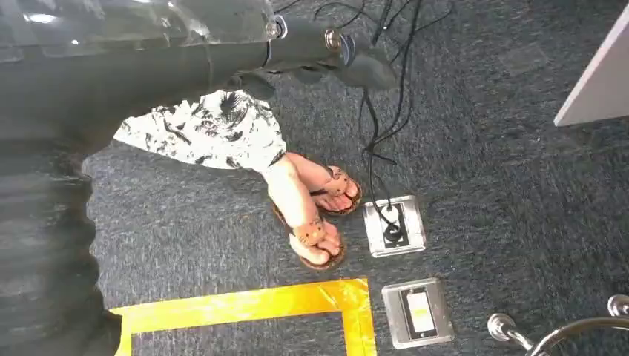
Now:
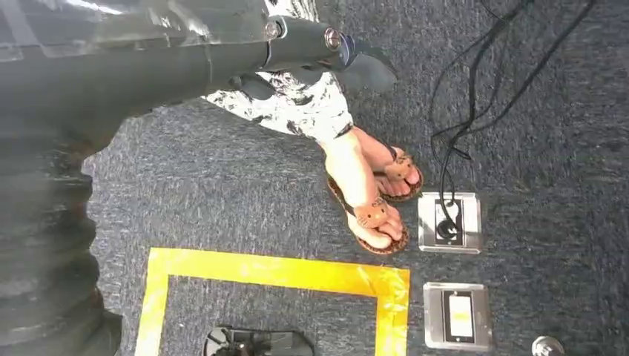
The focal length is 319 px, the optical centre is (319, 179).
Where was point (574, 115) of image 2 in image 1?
[478, 113]
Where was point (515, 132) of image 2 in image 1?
[434, 135]
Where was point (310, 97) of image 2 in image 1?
[240, 133]
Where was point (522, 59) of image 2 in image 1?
[428, 74]
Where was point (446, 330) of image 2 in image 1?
[410, 328]
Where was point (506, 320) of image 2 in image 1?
[461, 307]
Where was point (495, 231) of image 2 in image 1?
[435, 226]
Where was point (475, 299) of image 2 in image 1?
[430, 292]
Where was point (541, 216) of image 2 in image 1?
[471, 205]
